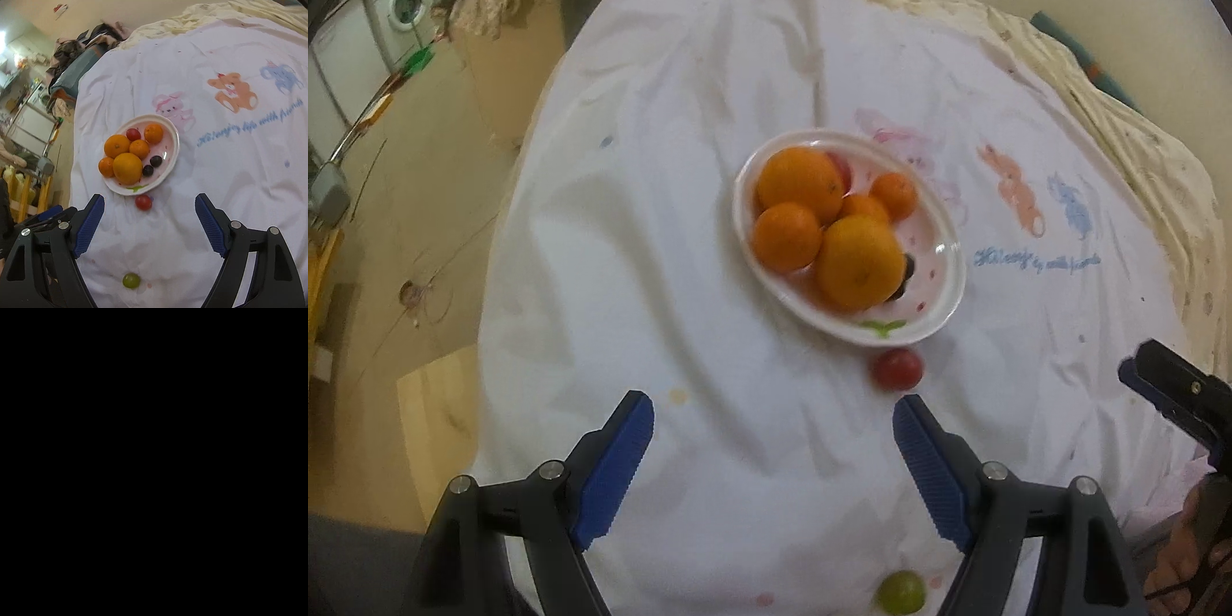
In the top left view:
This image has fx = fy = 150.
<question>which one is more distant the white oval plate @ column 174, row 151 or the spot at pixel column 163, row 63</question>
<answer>spot at pixel column 163, row 63</answer>
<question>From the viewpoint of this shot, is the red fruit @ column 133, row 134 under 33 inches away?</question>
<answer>Yes.</answer>
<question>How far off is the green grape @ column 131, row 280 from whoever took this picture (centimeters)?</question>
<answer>17.7</answer>
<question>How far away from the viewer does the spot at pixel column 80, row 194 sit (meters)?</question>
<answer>0.334</answer>
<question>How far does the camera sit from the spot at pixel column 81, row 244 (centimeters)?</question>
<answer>6.4</answer>
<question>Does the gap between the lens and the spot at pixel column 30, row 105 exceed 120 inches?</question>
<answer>No.</answer>
